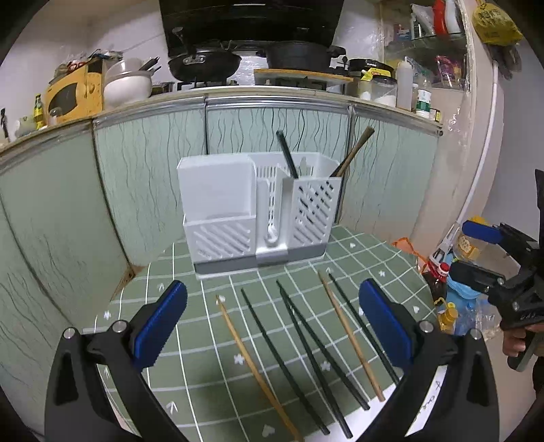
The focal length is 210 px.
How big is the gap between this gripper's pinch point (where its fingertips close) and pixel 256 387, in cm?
16.2

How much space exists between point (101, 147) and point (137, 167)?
0.18m

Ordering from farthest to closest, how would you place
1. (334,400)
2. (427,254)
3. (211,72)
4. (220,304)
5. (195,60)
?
(427,254) → (211,72) → (195,60) → (220,304) → (334,400)

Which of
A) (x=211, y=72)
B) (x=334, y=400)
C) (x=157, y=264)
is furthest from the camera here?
(x=211, y=72)

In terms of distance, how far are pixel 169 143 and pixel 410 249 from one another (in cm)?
97.8

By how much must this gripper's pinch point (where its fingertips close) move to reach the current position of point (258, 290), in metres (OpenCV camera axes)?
(-0.021, 0.068, 0.187)

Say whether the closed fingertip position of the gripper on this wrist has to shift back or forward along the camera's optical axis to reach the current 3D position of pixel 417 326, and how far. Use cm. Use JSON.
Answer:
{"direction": "back", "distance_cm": 6.9}

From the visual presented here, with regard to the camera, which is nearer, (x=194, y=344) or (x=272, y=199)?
(x=194, y=344)

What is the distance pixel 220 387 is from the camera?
0.18m

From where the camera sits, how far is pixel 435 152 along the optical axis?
2.060 ft

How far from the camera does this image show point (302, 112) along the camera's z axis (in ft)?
1.83

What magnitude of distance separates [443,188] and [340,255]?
2.100 feet

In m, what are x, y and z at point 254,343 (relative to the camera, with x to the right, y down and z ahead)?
(-0.023, 0.152, 0.238)

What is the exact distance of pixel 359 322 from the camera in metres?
0.27

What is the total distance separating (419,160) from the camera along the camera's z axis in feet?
2.11

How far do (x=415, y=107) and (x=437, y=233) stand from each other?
0.54 meters

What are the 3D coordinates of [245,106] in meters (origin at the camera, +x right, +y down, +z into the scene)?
(-0.076, -0.348, 0.537)

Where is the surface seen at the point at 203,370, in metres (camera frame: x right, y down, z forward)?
(-0.082, 0.175, 0.199)

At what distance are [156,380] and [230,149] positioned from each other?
604 millimetres

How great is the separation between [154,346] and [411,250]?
907 millimetres

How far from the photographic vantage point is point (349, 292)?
316 millimetres

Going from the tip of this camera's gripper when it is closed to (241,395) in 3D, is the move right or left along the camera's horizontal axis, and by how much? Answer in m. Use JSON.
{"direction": "left", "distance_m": 0.034}

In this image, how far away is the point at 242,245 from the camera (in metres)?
0.32

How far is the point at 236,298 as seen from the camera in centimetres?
30.0

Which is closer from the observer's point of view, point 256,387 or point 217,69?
point 256,387

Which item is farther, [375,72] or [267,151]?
[375,72]

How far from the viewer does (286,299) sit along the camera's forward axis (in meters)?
0.30
